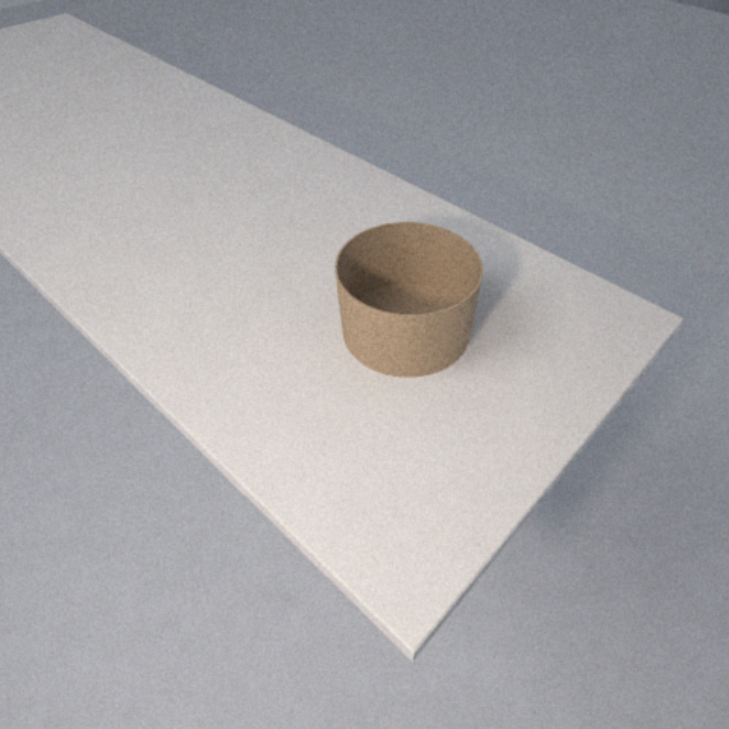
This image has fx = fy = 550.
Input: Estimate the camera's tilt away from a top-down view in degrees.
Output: 41
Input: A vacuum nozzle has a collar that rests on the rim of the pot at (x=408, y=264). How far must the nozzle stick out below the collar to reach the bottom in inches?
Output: 3.8
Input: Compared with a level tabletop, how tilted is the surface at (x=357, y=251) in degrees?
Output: 89
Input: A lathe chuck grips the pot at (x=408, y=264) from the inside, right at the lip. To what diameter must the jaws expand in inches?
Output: 6.4
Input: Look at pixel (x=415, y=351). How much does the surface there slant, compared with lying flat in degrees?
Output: 88
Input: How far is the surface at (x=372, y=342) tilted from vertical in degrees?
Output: 2
